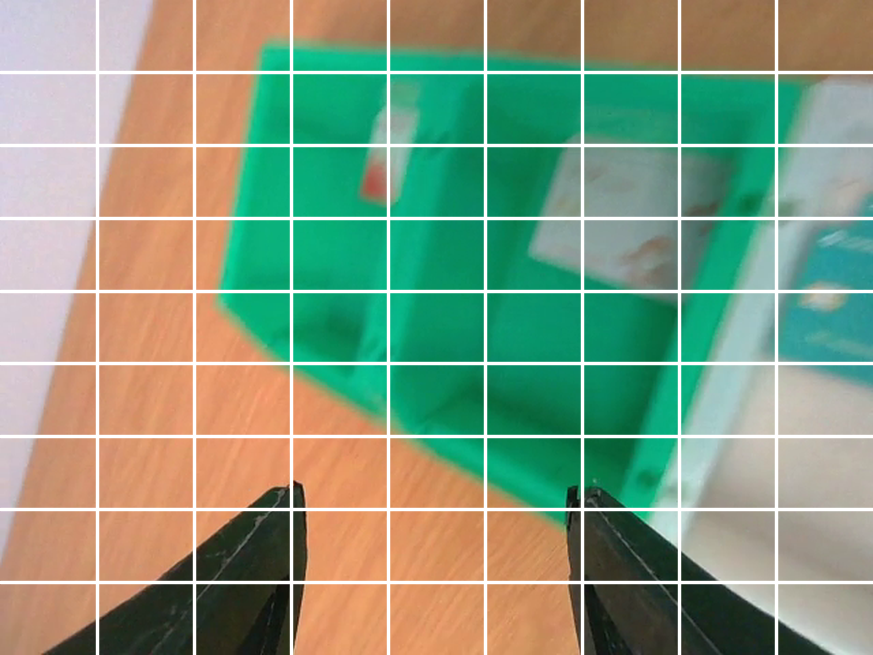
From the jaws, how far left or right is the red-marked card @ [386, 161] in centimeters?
3.1 to the left
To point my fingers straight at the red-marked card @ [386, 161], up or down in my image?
up
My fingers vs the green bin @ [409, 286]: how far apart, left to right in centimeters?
1.1 to the left
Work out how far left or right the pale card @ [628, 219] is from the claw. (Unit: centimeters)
8.5 to the right
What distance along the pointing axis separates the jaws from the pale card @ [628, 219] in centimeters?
16.6
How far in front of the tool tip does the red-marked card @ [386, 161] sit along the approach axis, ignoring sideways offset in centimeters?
26.1
